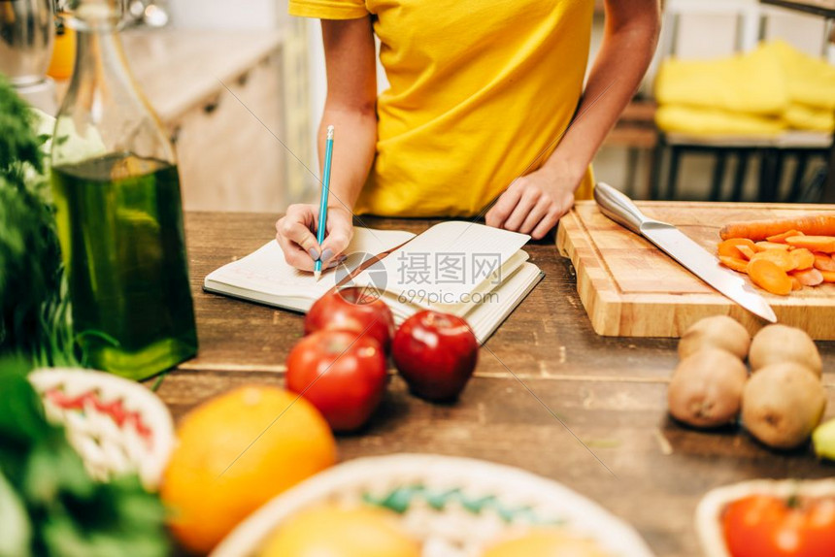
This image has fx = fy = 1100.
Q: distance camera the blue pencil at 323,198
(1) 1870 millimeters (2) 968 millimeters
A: 2
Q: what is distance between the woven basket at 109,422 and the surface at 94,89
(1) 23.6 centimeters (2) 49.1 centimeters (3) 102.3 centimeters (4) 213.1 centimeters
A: 1
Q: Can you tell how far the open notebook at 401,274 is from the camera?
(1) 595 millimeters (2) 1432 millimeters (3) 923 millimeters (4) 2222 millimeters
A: 3
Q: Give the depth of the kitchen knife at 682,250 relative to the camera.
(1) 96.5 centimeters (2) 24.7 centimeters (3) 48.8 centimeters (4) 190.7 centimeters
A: 1
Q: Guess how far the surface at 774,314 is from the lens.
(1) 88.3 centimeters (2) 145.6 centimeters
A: 1
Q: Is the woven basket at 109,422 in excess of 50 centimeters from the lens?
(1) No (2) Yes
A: 2
